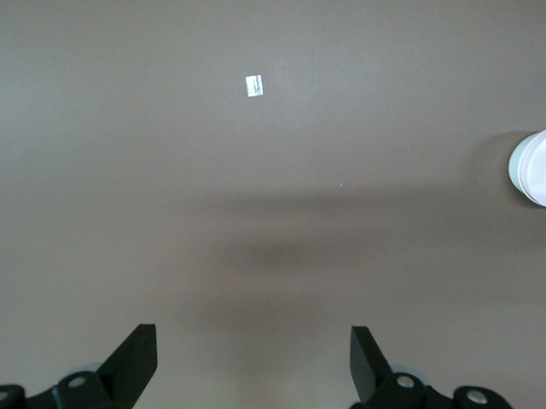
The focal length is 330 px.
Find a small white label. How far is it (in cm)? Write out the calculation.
Position in the image: (253, 84)
Opposite edges: (252, 76), (256, 96)
Apparent span = sqrt((256 - 252)^2 + (96 - 76)^2) = 20 px
True span ≈ 3.1 cm
Depth = focal length * true span / apparent span = 330 * 3.1 / 20 = 51.1 cm
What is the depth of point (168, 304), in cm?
61.3
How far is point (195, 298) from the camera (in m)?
0.605
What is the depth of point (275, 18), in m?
0.486
